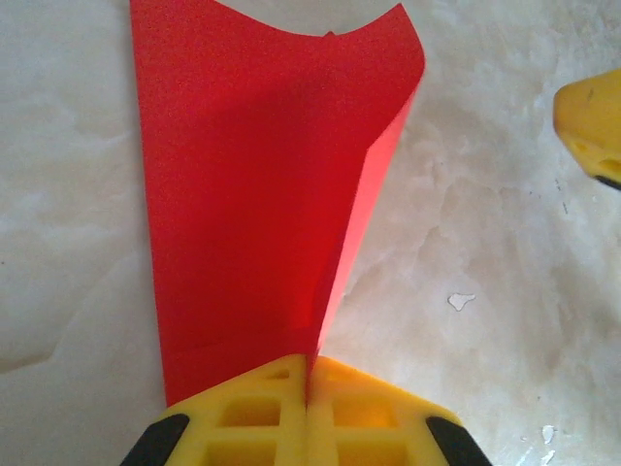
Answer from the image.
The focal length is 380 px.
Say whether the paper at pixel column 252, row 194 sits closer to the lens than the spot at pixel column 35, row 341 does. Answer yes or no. No.
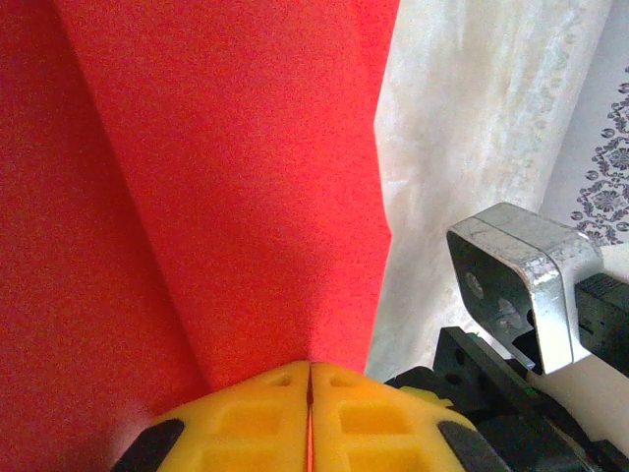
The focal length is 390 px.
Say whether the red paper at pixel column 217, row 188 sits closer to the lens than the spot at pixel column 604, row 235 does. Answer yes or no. Yes.
